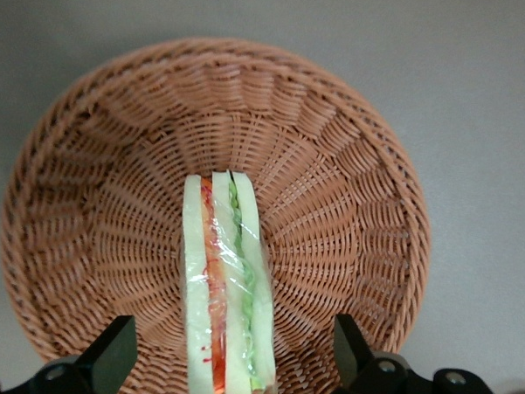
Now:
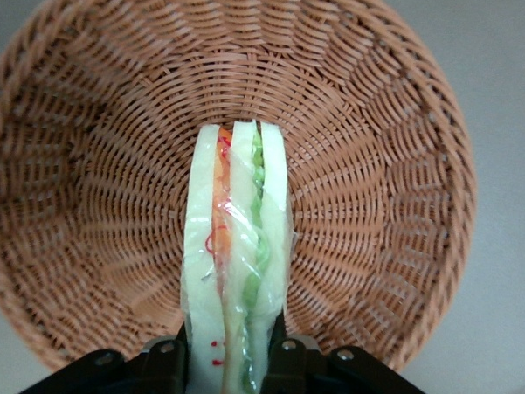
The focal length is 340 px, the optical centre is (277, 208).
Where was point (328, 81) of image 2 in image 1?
[303, 136]
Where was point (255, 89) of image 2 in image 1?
[240, 146]
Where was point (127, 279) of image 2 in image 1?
[137, 311]
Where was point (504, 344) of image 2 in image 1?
[470, 351]
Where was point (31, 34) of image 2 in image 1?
[52, 120]
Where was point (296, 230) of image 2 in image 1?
[281, 263]
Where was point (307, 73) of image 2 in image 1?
[285, 130]
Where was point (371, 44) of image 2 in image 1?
[335, 112]
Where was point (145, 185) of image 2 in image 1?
[149, 230]
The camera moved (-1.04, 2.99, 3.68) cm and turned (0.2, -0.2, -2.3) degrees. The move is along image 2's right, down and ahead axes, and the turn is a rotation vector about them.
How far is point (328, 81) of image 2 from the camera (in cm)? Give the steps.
In image 1: (303, 136)
Lens distortion: small
With the camera's turn undone = (303, 136) rotated by (-0.2, 0.2, 2.3) degrees = (307, 138)
Disparity in y = 138 − 81 = 57 px
Pixels from centre = 138 − 208 = -70 px
Depth = (focal length × move down − pixels from centre × move ahead) ÷ disparity = (340 × 2.99 − (-70) × 3.68) ÷ 57 = (1016.6 − (-257.6)) ÷ 57 = 1274.2 ÷ 57 = 22.4 cm
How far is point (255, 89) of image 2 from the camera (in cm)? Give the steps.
In image 1: (240, 146)
Lens distortion: small
With the camera's turn undone = (240, 146) rotated by (-0.2, 0.2, 2.3) degrees = (244, 146)
Disparity in y = 146 − 89 = 57 px
Pixels from centre = 146 − 208 = -62 px
Depth = (focal length × move down − pixels from centre × move ahead) ÷ disparity = (340 × 2.99 − (-62) × 3.68) ÷ 57 = (1016.6 − (-228.16)) ÷ 57 = 1244.76 ÷ 57 = 21.8 cm
